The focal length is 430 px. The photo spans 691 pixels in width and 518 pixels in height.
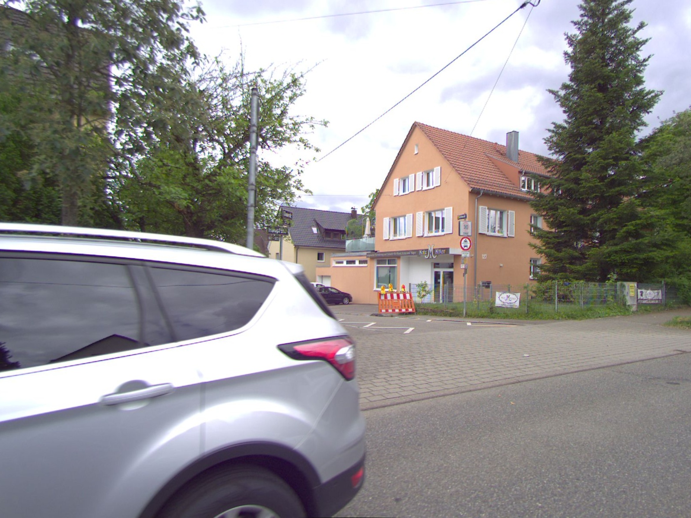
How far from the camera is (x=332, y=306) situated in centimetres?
226

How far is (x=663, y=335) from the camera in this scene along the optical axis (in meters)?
10.4

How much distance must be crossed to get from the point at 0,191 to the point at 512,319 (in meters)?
13.4

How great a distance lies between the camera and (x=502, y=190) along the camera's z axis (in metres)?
26.5

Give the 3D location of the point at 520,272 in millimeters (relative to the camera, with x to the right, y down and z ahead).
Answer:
(11652, 854, 28063)

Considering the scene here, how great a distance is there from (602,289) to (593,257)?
3.27 m

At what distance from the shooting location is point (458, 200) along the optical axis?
26073 millimetres

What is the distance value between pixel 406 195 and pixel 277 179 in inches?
838

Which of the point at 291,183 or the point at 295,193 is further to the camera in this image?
the point at 295,193

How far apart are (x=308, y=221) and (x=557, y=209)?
1422 inches

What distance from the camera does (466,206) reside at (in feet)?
83.9

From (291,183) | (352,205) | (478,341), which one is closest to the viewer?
(478,341)

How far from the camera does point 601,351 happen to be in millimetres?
8349

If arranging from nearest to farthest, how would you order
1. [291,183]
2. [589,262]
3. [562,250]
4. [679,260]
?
[291,183], [589,262], [562,250], [679,260]

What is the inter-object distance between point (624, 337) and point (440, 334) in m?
4.44

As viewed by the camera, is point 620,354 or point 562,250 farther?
point 562,250

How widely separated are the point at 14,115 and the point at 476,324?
11.0 meters

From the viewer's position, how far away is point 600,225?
19.1 metres

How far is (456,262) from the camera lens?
26045 millimetres

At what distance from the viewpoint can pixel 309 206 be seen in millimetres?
55799

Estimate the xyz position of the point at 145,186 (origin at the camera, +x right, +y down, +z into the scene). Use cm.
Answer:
(-394, -138, 847)

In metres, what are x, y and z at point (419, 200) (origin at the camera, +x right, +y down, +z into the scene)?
(5.10, -3.83, 29.11)

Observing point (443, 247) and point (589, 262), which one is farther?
point (443, 247)
